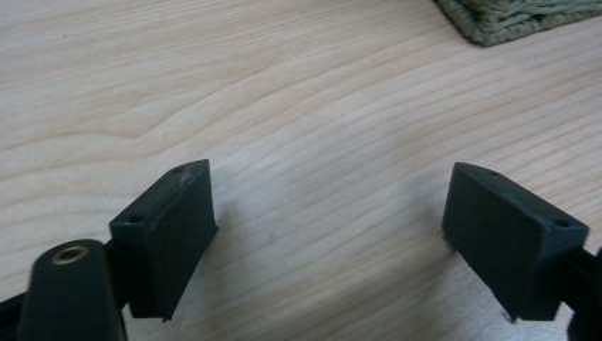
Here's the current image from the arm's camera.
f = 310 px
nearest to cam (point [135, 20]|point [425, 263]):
point [425, 263]
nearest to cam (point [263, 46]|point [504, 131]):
point [504, 131]
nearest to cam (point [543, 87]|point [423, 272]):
point [423, 272]
